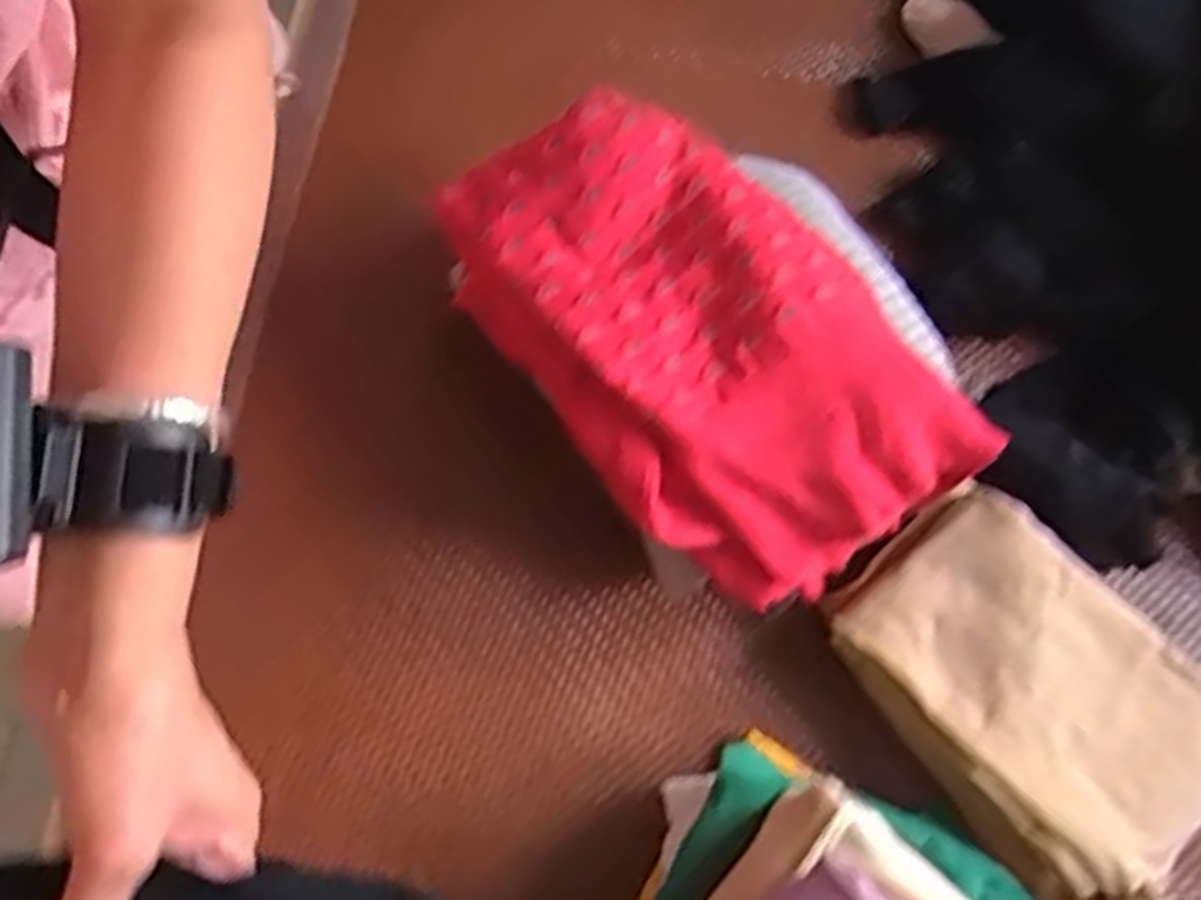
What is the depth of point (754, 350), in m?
0.556
